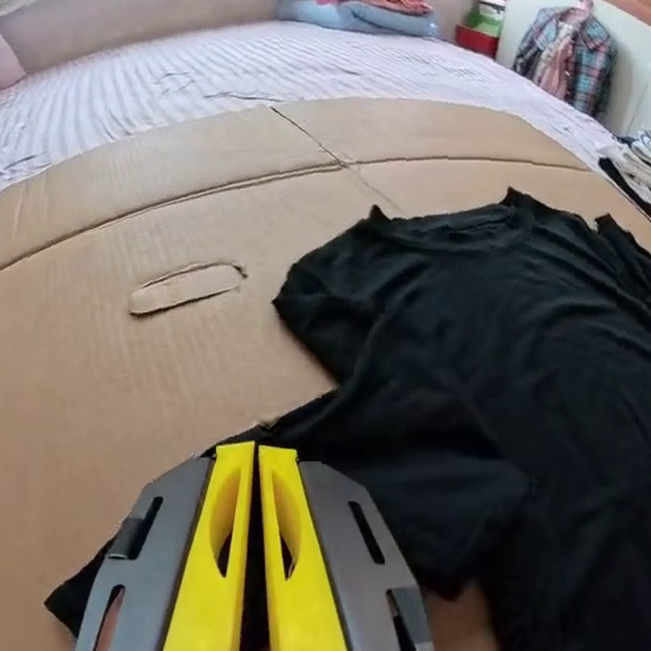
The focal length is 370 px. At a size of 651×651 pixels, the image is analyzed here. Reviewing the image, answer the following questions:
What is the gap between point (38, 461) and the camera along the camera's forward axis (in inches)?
8.34

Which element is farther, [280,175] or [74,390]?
[280,175]

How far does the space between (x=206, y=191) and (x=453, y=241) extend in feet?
0.955

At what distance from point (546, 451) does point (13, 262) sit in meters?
0.592

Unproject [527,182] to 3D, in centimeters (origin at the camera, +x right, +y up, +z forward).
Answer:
(34.1, 25.8, 58.9)

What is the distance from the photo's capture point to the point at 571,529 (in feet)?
0.736

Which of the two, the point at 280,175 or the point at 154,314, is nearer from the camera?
the point at 154,314

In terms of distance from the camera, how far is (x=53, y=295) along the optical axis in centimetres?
32.3

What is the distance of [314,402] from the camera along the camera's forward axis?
0.255 meters

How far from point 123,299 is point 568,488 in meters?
0.416

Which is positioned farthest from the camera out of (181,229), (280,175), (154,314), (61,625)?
(280,175)

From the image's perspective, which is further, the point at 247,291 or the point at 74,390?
the point at 247,291

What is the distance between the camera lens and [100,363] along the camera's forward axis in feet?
0.902

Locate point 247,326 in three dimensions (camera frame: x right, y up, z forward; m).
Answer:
(-0.065, 0.001, 0.312)

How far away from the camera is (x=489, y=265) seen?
0.394 m

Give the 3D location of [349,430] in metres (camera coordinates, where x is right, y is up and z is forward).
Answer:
(0.017, -0.068, 0.241)

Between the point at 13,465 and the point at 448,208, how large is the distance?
1.779 feet

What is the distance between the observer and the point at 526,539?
0.708ft

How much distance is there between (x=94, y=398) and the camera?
253mm

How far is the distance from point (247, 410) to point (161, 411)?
65 mm

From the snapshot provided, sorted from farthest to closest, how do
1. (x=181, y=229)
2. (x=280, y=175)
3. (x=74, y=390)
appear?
(x=280, y=175) > (x=181, y=229) > (x=74, y=390)

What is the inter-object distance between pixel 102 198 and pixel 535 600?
61.7 centimetres

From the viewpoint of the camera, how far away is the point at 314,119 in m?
0.625
